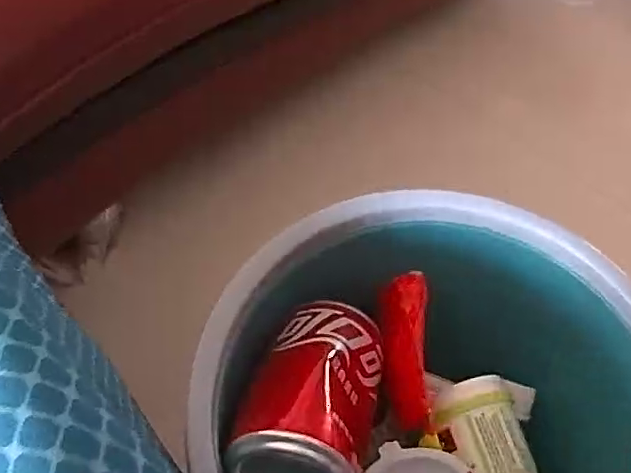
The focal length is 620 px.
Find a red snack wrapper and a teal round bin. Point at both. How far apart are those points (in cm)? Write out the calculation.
Red snack wrapper: at (403, 304), depth ≈ 30.4 cm
Teal round bin: at (525, 304), depth ≈ 32.9 cm
Difference in the image plane ≈ 7.2 cm
Depth difference = 32.9 − 30.4 = 2.5 cm
Total distance = √(difference in the image plane² + depth difference²) = √(7.2² + 2.5²) = 7.6 cm
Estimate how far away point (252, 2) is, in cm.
60.1
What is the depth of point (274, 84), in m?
0.751
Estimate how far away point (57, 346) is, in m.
0.181
